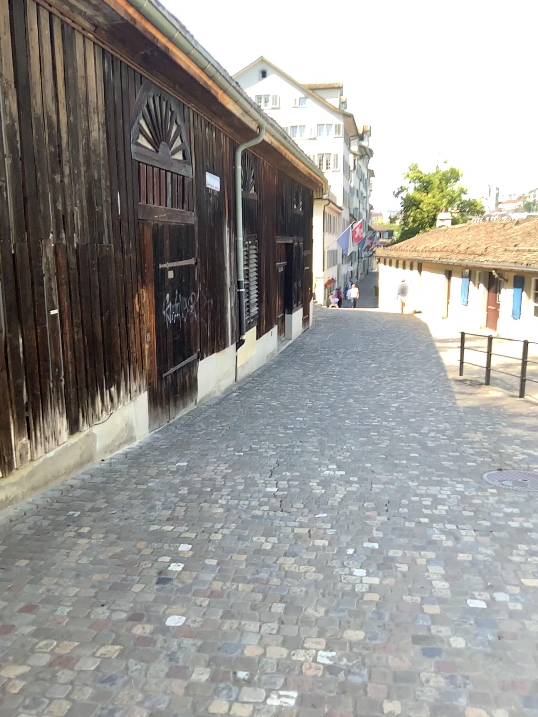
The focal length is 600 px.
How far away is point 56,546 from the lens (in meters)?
3.86

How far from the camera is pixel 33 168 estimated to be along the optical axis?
4711mm

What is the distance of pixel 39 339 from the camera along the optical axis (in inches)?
190

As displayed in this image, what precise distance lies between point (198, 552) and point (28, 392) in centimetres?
197

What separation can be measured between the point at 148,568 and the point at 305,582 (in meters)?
0.93

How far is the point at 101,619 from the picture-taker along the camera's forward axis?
294 centimetres

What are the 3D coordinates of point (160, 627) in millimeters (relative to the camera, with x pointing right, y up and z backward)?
(-532, -1306, -2873)

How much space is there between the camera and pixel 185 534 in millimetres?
4066

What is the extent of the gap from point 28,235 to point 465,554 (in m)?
3.90

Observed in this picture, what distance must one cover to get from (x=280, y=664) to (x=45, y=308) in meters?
3.43

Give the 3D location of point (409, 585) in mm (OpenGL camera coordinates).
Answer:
(772, -1273, -3314)

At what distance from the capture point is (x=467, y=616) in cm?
298

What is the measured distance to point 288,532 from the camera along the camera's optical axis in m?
4.14

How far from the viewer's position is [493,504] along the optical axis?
4.72 m

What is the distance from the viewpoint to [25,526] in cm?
419

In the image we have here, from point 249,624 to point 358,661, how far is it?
1.90 ft

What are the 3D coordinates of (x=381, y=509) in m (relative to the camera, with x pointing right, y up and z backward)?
(0.85, -1.18, -4.57)
